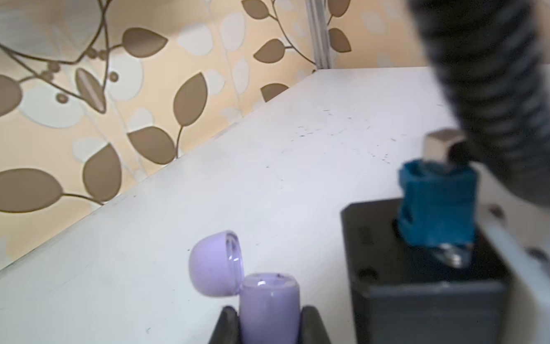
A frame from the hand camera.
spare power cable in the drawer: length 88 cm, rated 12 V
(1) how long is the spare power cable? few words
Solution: 88 cm long
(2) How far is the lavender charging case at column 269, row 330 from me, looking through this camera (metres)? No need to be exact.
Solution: ~0.08 metres
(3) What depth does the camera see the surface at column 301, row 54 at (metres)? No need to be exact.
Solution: ~0.80 metres
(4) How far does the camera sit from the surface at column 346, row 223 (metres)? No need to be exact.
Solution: ~0.07 metres
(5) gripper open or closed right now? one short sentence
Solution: The gripper is closed on a light purple object.
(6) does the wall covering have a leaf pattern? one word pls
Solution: Yes
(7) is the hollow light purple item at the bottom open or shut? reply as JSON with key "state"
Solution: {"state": "open"}
